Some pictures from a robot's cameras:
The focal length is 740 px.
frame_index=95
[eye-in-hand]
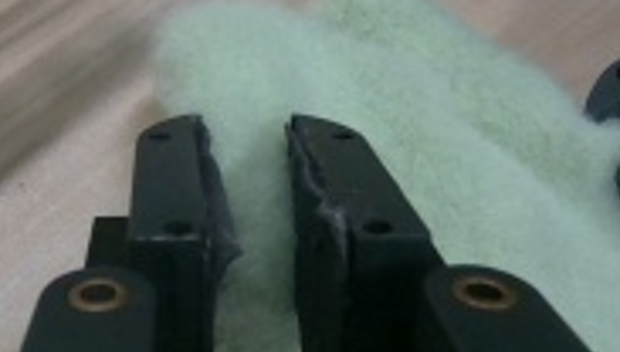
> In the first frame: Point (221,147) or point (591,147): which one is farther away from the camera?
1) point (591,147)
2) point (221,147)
1
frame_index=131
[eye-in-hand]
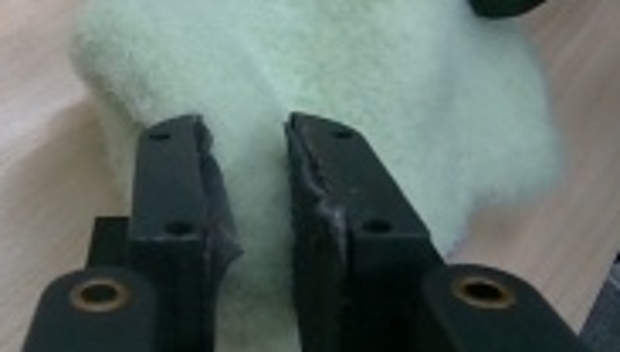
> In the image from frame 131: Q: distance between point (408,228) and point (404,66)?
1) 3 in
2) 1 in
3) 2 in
3
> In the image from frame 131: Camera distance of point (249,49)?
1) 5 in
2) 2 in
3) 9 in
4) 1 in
1
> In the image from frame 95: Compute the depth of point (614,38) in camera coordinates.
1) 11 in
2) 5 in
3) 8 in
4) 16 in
3
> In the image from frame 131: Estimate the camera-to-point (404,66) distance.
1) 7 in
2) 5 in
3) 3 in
2
